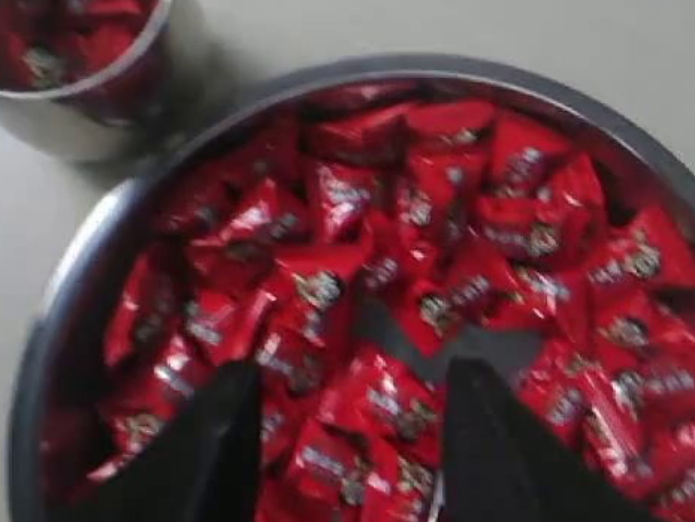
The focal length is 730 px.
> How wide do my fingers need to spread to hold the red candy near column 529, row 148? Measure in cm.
2.2 centimetres, roughly.
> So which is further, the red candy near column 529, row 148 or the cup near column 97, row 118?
The red candy is farther.
